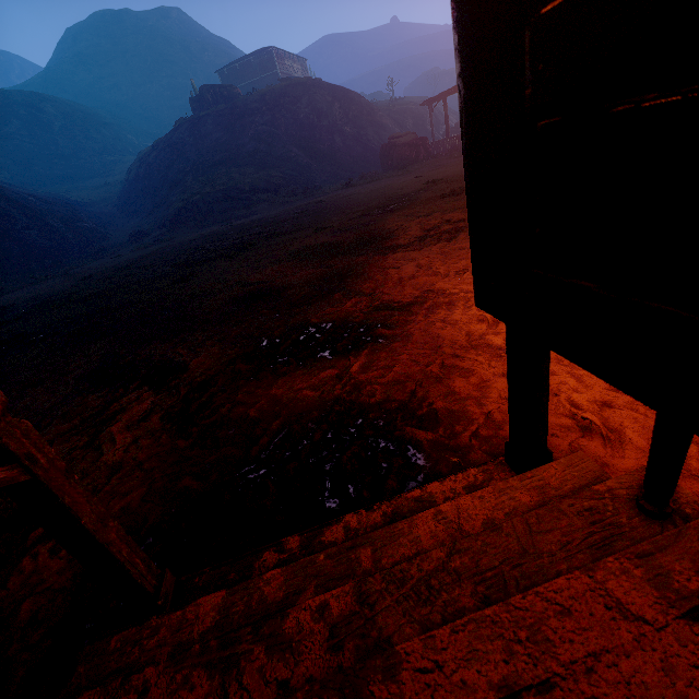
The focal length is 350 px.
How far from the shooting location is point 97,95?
207 feet

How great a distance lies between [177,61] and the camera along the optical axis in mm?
65312

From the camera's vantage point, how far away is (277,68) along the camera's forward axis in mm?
41094

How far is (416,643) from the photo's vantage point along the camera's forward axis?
67 centimetres

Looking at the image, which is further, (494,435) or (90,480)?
(90,480)

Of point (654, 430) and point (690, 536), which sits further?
point (654, 430)

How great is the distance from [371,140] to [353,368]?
32.1 m

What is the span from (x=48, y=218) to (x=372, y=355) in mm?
30423

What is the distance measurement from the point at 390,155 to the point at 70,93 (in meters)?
75.4

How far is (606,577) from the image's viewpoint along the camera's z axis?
0.69 m

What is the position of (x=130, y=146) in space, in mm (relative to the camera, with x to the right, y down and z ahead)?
(-33227, -30742, 53031)

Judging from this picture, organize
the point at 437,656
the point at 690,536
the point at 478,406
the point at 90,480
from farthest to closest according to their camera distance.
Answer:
1. the point at 90,480
2. the point at 478,406
3. the point at 690,536
4. the point at 437,656

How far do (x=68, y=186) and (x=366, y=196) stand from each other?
44.6 metres

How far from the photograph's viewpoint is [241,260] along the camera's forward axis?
818 centimetres

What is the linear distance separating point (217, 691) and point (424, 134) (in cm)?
4185

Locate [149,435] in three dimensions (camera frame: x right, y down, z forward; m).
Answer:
(-1.56, 0.67, 2.72)

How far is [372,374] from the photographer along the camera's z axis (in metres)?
2.70

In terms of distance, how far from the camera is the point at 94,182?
42844 millimetres

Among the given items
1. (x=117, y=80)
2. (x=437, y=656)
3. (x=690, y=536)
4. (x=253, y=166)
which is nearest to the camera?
(x=437, y=656)

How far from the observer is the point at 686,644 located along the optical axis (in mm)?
583

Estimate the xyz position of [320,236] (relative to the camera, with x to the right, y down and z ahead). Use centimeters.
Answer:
(-65, -255, 788)

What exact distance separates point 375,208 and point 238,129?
79.3ft
